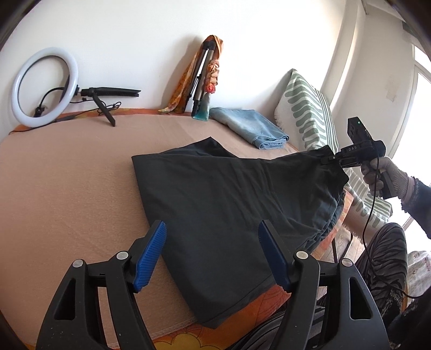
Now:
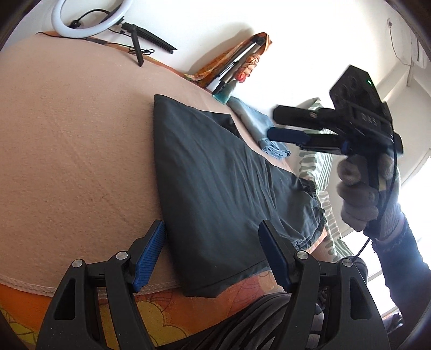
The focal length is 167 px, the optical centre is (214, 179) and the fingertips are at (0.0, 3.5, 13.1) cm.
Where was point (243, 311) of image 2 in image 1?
[267, 319]
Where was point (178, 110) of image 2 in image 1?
[155, 164]
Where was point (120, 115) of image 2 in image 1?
[110, 194]
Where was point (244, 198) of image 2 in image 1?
[240, 219]
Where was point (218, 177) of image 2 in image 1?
[204, 214]
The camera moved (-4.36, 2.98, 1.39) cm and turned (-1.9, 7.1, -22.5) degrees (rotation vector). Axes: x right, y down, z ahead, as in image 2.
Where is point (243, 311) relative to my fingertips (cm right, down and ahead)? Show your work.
Same point in image 1: (267, 319)
Lens distortion: too large to triangulate
Depth ≈ 11.4 cm
Right of the camera ≈ 2.7 cm
Down from the camera ≈ 11.9 cm
Offset = (right, down, depth) − fingertips = (2.7, 11.9, 11.4) − (0.0, 3.5, 13.1) = (2.7, 8.4, -1.7) cm
Would closing now pinch that exact spot? no
